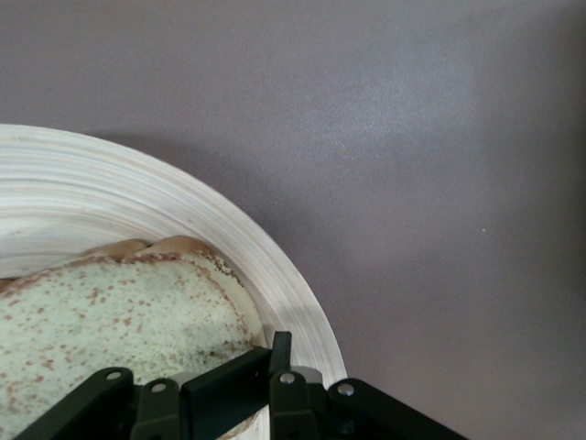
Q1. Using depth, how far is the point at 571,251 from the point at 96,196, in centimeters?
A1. 28.2 centimeters

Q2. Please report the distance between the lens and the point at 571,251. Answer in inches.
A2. 9.1 inches

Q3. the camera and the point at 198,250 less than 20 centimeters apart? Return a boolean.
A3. true

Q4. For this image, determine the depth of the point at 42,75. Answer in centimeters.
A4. 18.1 centimeters

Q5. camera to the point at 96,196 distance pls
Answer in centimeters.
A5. 15.5 centimeters

